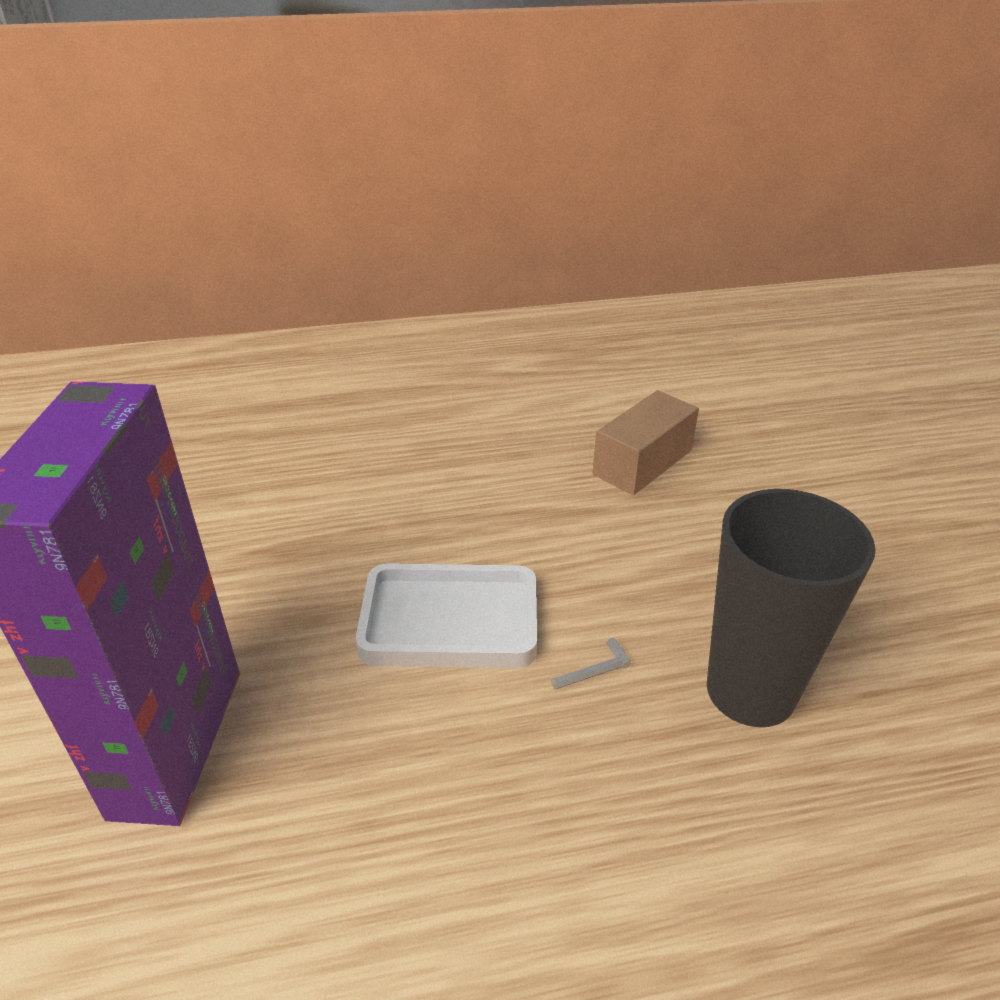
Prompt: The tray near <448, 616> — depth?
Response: 0.497 m

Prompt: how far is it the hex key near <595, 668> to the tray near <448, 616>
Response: 0.093 m

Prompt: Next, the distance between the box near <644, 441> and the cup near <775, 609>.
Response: 0.219 m

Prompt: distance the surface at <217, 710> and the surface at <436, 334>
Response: 0.442 m

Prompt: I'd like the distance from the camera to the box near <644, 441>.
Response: 0.575 m

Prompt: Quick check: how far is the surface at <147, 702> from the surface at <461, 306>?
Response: 0.656 m

